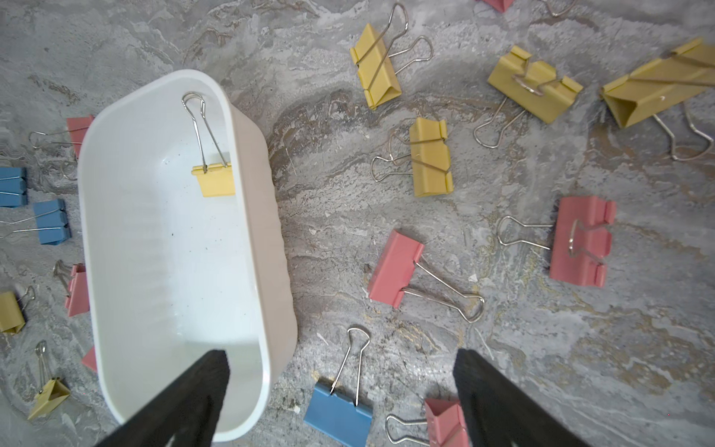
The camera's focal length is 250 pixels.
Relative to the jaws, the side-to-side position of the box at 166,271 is 18.0 cm left.
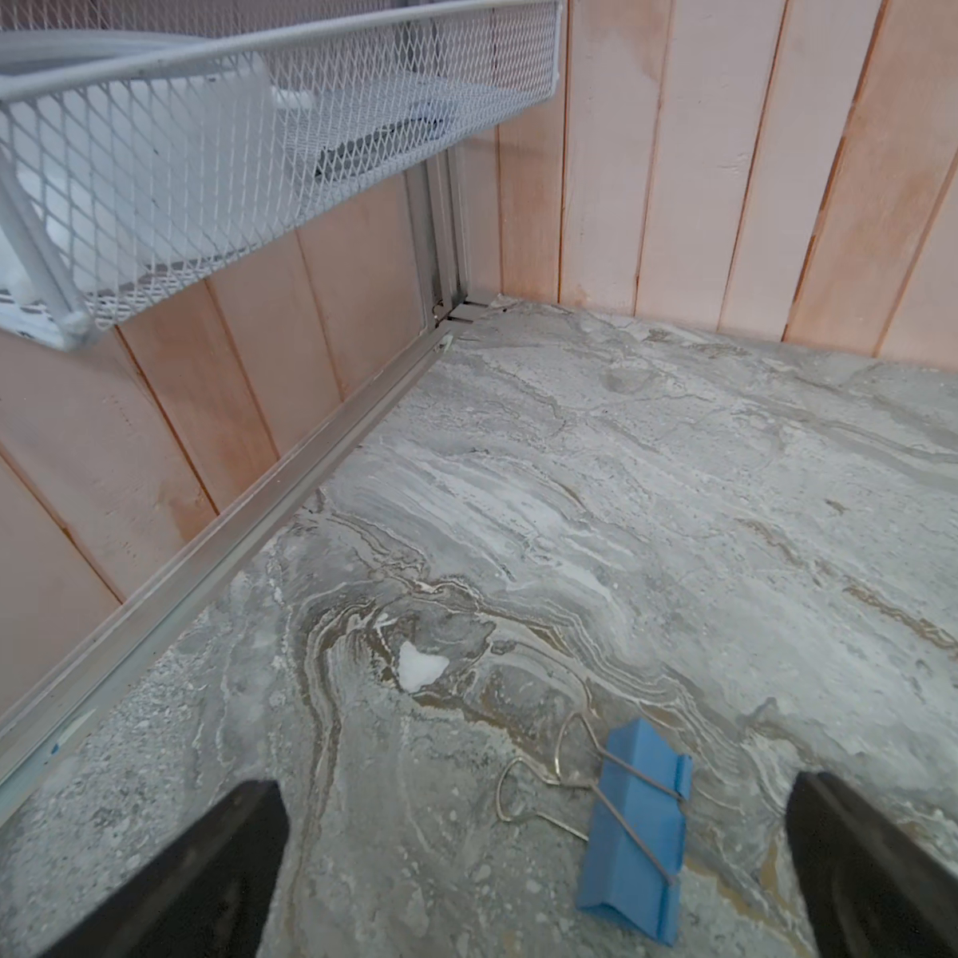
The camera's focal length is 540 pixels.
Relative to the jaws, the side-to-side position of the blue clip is 3.0 cm right.
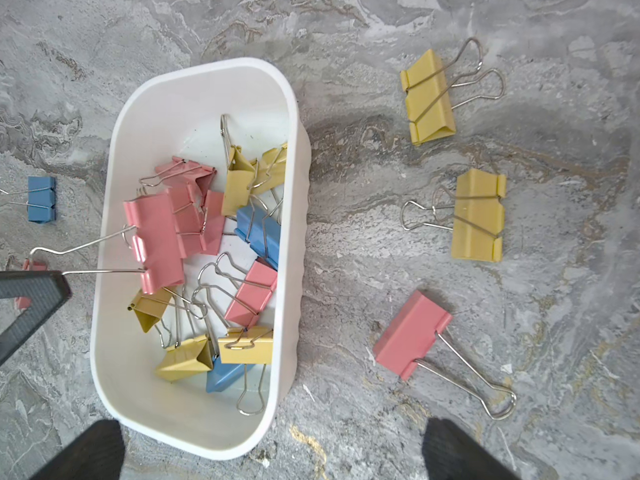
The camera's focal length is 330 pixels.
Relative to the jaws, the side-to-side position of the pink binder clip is 7.0 cm left.
